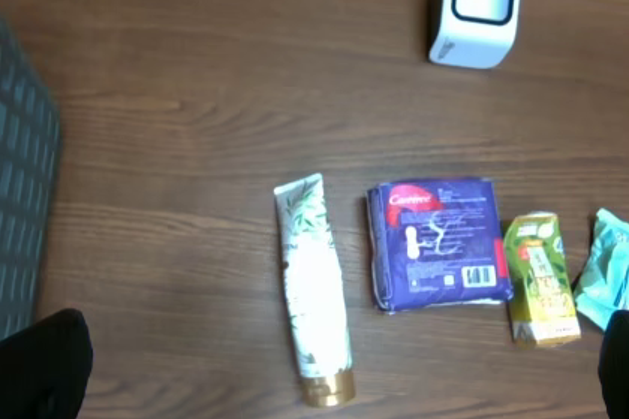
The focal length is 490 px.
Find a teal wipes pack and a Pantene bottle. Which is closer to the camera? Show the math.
Teal wipes pack: pixel (626, 252), depth ≈ 52.8 cm
Pantene bottle: pixel (310, 261), depth ≈ 45.5 cm
Comparison: 45.5 < 52.8
Closer to the camera: Pantene bottle
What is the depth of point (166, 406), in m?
0.449
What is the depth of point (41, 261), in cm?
45.2
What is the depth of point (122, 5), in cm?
55.0
